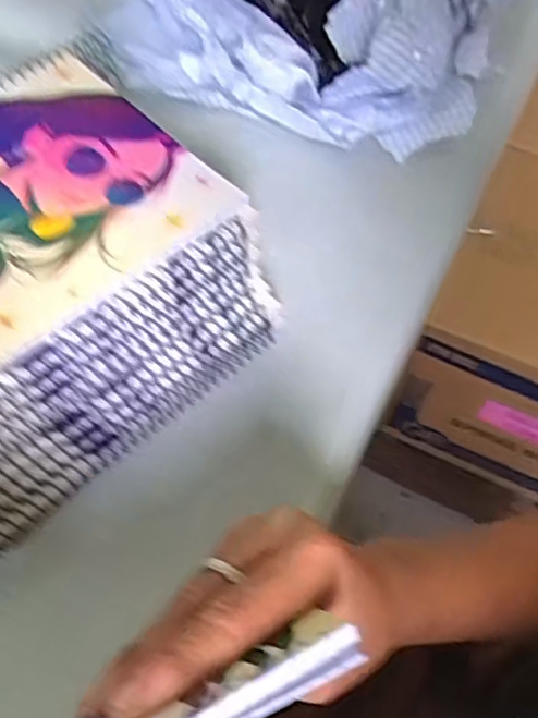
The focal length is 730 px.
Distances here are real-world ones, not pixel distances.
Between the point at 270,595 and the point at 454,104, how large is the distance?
40.7 cm

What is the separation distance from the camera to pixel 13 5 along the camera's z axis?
0.569 metres

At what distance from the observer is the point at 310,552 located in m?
0.241

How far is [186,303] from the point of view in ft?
1.186

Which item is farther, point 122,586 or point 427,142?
point 427,142

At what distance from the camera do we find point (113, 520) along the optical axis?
0.369 metres

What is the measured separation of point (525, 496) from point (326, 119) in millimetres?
748

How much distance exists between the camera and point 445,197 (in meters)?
0.527

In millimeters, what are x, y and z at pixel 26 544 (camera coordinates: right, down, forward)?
(-117, 90, 354)

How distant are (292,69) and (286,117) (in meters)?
0.032

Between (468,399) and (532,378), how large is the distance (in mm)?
103

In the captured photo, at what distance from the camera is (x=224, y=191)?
0.360 meters

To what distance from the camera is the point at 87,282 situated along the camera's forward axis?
1.069ft

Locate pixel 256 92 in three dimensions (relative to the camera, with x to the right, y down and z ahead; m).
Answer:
(-0.008, -0.179, 0.504)

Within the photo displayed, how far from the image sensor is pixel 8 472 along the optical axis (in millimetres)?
335

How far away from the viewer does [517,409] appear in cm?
91.7

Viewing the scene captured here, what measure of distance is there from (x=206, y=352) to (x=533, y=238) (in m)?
0.657

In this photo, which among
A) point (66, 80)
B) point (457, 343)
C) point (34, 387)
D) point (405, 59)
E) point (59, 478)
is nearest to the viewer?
point (34, 387)

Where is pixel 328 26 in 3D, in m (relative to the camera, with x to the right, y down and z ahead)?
(0.041, -0.227, 0.513)

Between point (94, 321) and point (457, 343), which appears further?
point (457, 343)

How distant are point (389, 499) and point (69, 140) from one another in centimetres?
97.6

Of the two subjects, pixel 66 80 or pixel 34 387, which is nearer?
pixel 34 387

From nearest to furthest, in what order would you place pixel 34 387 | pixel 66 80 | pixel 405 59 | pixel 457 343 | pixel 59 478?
pixel 34 387 < pixel 59 478 < pixel 66 80 < pixel 405 59 < pixel 457 343
